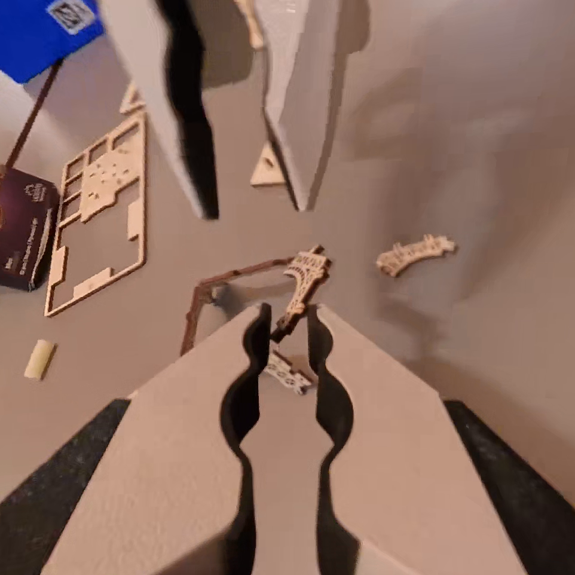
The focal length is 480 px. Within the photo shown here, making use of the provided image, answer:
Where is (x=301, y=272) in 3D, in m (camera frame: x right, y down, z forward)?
(0.005, -0.003, 0.162)

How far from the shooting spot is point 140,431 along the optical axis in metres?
0.09

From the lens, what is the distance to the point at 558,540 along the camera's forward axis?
0.07 meters

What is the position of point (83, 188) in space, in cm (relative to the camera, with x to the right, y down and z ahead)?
(-16.1, -7.2, 39.7)

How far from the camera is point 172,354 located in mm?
257

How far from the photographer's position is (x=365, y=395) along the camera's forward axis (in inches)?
3.75

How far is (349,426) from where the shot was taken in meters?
0.09

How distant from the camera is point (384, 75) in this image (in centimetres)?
28.6

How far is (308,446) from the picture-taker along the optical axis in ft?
0.62

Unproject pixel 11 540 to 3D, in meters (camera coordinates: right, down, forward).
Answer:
(-0.040, 0.037, 0.064)

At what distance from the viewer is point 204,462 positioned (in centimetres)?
7.8

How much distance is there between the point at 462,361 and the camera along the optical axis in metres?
0.18
